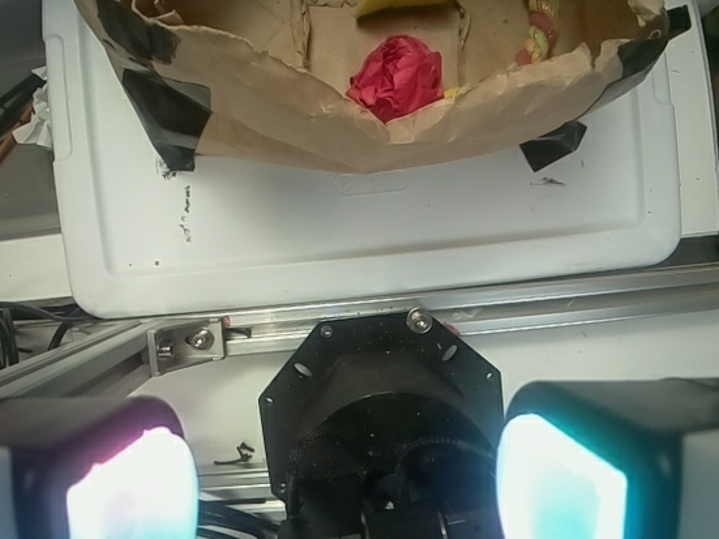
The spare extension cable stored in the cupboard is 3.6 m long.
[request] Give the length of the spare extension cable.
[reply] 3.6 m
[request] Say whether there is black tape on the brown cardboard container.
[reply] Yes, there is.
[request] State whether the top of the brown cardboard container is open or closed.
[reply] Open
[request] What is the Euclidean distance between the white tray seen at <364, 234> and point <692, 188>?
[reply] About 22.4 cm apart.
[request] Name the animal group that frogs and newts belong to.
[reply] Amphibians
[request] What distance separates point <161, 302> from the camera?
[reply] Point <161, 302> sits about 25.6 cm away.
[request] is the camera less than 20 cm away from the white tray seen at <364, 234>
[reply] no
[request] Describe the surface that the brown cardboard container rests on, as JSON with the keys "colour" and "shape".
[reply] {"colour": "white", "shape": "rectangular with rounded corners"}
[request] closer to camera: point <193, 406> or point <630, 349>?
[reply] Closer: point <193, 406>
